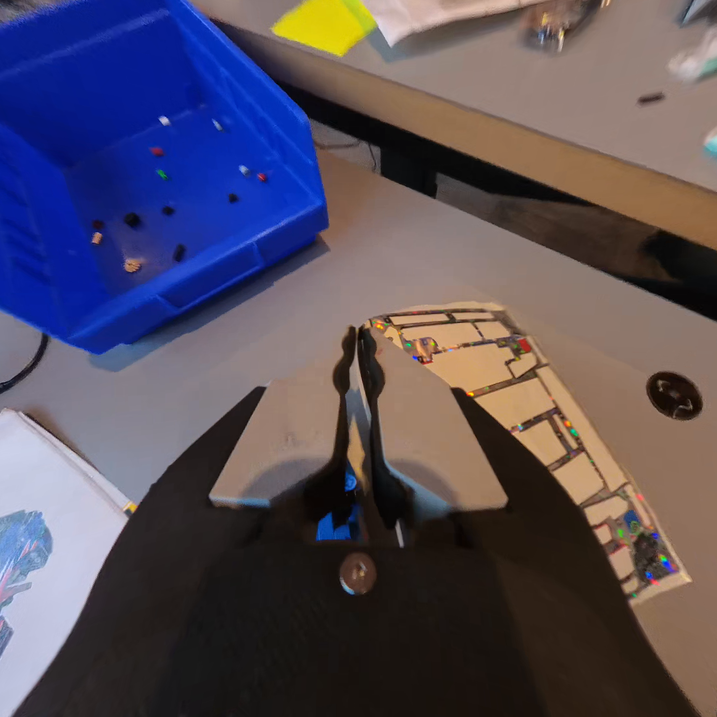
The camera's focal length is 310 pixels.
The blue bin located at <272, 250> appears at a camera distance of 0.245 meters.
The camera sees the holographic sticker sheet located at <510, 408> at a depth of 0.209 meters.
From the holographic sticker sheet located at <510, 408> to the table located at <391, 250> it is 0.166 meters.
Going straight from the blue bin located at <272, 250> to the round black grommet located at <674, 395> covers 0.313 meters.
Straight-line distance, the instruction booklet located at <34, 488> to point <657, 650>: 0.399 meters.
